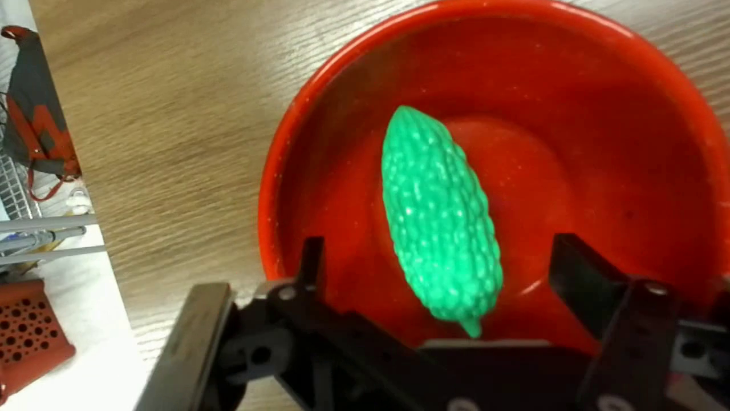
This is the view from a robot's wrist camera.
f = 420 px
Euclidean distance the red bowl near <542, 153> to pixel <461, 255>: 0.058 m.
the red bowl near <542, 153> vs pixel <602, 265> depth delta: 0.048 m.
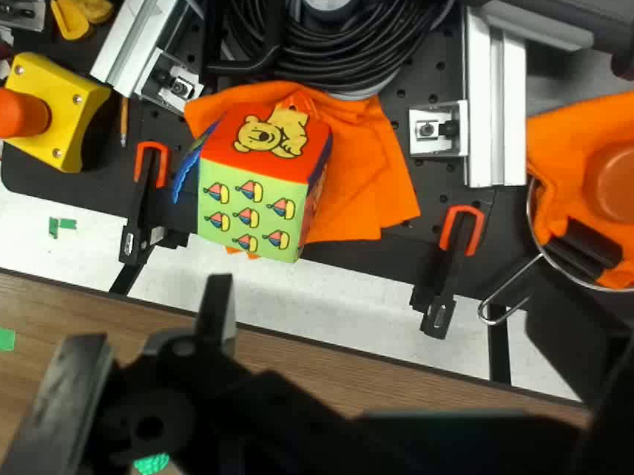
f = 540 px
Euclidean distance the fabric cube near <260, 182> to the black board near <102, 182>: 0.235 m.
the black board near <102, 182> vs the fabric cube near <260, 182> depth delta: 0.145 m.
